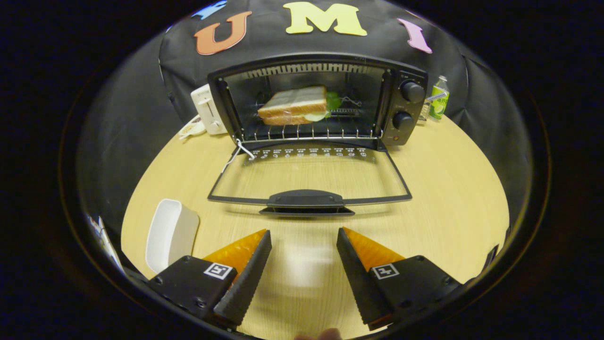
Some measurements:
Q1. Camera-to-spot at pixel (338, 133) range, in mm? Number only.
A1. 258

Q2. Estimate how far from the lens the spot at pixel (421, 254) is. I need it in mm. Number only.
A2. 135

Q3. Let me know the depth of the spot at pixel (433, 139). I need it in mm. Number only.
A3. 286

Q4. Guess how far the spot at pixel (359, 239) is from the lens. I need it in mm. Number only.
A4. 118

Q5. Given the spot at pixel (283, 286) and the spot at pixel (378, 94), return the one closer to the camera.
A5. spot at pixel (283, 286)

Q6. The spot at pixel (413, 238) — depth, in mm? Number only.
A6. 154

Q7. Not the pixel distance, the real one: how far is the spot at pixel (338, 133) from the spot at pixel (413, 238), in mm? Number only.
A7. 226

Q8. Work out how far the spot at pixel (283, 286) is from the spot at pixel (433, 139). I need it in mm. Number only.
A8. 462

